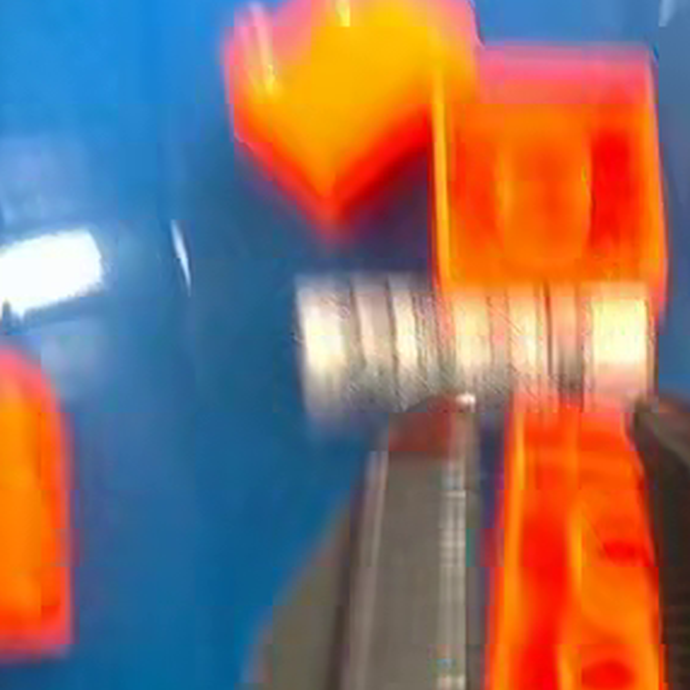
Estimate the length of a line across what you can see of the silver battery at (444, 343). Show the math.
True span ≈ 5.0 cm
Edges: (300, 350), (652, 334)
Span in the image = √((652 − 300)² + (350 − 334)²) = 352 px
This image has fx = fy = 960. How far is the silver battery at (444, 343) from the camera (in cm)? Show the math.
Depth = focal length × true span ÷ span in the image = 960 × 5.0 ÷ 352 = 13.6 cm
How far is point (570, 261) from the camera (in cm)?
13.8
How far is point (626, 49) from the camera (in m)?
0.158
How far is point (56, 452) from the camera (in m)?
0.131
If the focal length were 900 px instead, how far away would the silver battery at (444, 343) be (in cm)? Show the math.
Depth = focal length × true span ÷ span in the image = 900 × 5.0 ÷ 352 = 12.8 cm
